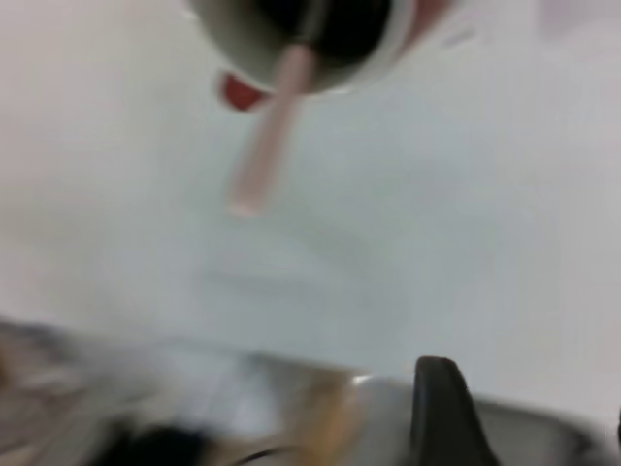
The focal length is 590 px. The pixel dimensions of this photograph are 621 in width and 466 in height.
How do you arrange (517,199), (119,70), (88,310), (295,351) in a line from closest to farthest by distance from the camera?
(517,199) < (119,70) < (295,351) < (88,310)

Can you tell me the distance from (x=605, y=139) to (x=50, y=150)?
14.27 inches

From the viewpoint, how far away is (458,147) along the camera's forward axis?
0.975 ft

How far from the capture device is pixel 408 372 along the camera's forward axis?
41.7 cm

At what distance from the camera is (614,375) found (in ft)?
1.132

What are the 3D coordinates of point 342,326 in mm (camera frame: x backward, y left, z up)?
(-418, -26, -63)

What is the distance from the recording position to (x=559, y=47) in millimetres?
248

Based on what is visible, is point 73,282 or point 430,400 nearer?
point 430,400

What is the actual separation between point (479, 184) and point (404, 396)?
192 millimetres

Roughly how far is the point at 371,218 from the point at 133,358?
321 mm

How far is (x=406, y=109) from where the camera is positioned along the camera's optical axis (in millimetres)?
296

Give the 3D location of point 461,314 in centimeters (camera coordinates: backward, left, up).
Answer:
(-36.5, -9.6, -4.7)

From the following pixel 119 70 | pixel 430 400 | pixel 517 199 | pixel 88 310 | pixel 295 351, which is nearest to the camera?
pixel 430 400

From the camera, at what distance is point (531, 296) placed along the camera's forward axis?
336mm

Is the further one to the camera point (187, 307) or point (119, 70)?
point (187, 307)

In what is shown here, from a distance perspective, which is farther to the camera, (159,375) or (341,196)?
(159,375)

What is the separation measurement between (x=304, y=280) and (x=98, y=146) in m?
0.170

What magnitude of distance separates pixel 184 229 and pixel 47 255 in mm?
171

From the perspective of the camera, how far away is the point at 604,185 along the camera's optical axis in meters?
0.278

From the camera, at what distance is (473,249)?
0.333m

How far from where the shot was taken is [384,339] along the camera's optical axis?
40.7 cm

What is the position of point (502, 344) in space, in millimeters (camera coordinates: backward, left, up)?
(-366, -121, -65)

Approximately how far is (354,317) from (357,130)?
145 millimetres
